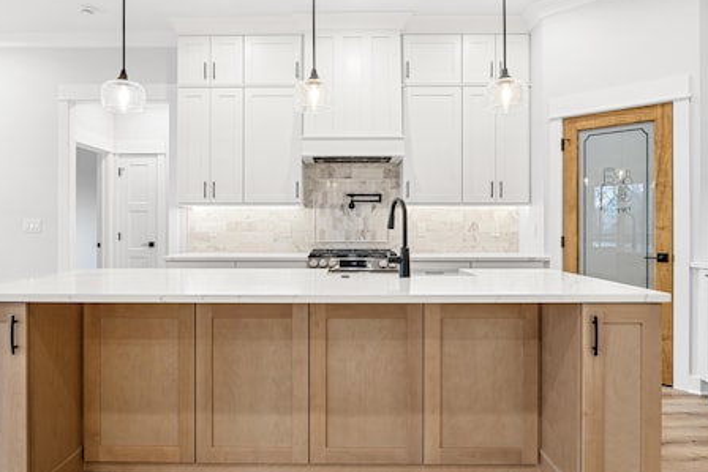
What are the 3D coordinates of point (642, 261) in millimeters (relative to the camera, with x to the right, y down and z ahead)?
(2094, 184, 4403)

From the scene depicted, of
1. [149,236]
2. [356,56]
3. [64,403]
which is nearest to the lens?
[64,403]

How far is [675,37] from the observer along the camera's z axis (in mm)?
4301

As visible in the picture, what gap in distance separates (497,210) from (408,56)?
161cm

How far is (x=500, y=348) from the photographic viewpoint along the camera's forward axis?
2.64 metres

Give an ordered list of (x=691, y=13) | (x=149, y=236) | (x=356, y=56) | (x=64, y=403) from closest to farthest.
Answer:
1. (x=64, y=403)
2. (x=691, y=13)
3. (x=356, y=56)
4. (x=149, y=236)

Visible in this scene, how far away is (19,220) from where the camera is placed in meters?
5.70

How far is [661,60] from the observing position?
4.35 meters

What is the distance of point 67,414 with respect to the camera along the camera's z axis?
2522 mm

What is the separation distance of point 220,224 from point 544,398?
3756mm

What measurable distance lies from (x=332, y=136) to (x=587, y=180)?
211 centimetres

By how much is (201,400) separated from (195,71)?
3546 mm

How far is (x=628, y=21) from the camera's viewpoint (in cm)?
455

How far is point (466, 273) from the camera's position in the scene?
3171mm

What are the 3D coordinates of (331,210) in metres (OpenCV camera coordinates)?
(-0.22, -0.24, 5.61)

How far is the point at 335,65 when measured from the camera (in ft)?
17.2

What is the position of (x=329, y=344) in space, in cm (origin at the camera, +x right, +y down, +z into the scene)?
(-11, 48, 263)

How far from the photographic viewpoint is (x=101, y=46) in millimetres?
5665

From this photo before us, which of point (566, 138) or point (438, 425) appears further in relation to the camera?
point (566, 138)

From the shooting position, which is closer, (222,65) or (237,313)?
(237,313)

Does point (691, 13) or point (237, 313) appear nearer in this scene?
point (237, 313)

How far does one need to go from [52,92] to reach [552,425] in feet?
17.5

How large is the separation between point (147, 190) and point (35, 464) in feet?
18.0
